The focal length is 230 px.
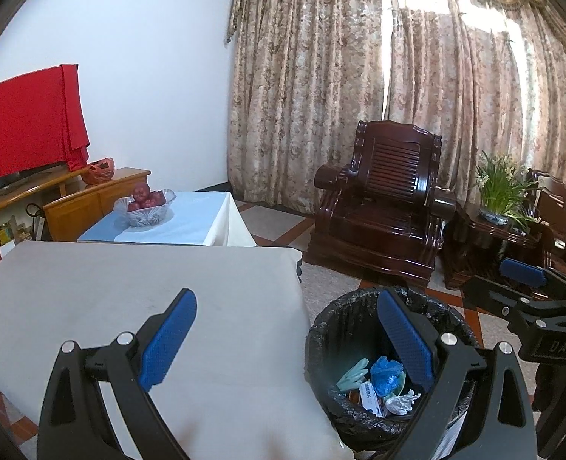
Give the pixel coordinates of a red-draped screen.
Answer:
[29, 124]

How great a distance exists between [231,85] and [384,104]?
5.807ft

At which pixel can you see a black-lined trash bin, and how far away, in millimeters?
[323, 344], 341 millimeters

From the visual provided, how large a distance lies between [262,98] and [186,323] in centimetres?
245.7

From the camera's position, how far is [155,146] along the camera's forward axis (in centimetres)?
177.8

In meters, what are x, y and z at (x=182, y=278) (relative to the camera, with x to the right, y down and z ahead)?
(-0.242, 0.116, 0.514)

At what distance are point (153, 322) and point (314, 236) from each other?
1.389 m

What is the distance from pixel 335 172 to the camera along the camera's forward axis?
4.218 ft

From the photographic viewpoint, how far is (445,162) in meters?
1.498

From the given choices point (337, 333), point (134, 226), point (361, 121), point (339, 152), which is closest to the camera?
point (337, 333)

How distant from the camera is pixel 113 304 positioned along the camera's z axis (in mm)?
398

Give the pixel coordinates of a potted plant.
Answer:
(497, 196)

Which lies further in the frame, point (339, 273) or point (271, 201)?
point (271, 201)

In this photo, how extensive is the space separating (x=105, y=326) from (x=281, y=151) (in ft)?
7.229

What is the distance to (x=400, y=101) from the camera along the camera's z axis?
150.5 centimetres

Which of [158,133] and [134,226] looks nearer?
[134,226]

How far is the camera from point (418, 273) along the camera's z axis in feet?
3.754

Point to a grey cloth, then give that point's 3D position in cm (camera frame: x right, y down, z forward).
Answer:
(135,283), at (-36.0, 13.0, 47.3)

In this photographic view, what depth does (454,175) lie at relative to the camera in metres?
1.508

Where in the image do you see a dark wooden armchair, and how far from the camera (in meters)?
(388, 204), 1.684 meters

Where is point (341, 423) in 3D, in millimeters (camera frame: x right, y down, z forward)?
(76, 257, 222)

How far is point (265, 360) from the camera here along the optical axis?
0.332m
